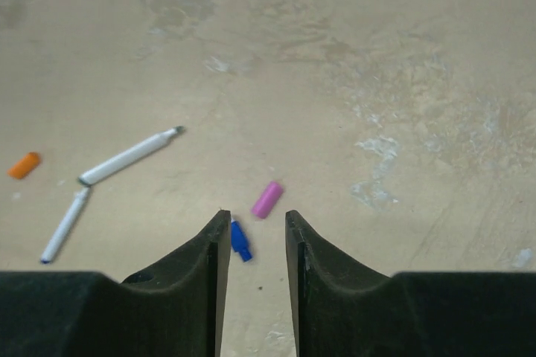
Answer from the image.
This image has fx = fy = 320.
1. Drag the orange cap at pixel (28, 163) horizontally toward the nearest side edge of the frame. Which of its sides is at the front, right or left?
Left.
2. Knock the orange cap at pixel (28, 163) into the blue cap at pixel (238, 239): which way does the blue cap at pixel (238, 239) go on camera, left or right?
Right.
